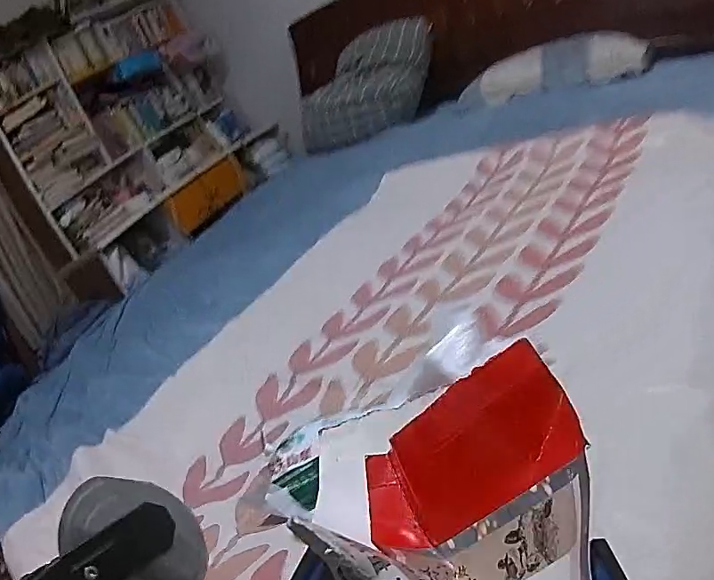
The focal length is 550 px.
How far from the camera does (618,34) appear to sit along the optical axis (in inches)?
59.66

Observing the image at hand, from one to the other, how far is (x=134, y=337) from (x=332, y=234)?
1.771 ft

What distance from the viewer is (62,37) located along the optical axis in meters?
2.180

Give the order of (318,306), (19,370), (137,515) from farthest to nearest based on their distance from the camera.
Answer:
(19,370), (318,306), (137,515)

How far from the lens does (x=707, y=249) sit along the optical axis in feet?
1.534

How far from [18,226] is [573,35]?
7.689ft

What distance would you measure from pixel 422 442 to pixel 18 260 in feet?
8.494

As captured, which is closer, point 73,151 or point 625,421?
point 625,421

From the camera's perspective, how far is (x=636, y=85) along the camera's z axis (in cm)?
119.4

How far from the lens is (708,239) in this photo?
48.2 cm

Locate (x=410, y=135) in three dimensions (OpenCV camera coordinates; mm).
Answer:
(149, -485, 1656)

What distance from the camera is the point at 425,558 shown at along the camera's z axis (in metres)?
0.084

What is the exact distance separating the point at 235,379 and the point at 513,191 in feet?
1.708

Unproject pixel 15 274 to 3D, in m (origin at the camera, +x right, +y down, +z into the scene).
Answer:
(-1.547, -0.166, 2.135)

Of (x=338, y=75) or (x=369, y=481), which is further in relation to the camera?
(x=338, y=75)

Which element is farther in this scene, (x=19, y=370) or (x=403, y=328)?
(x=19, y=370)

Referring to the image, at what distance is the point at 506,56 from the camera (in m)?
1.807

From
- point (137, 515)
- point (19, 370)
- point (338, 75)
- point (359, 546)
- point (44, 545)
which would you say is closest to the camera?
point (359, 546)

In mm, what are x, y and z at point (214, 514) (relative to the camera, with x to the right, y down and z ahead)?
(-143, 207, 483)

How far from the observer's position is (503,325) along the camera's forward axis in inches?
21.13

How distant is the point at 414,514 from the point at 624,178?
753 mm

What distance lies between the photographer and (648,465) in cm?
28.7

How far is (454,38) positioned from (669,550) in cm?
201.2
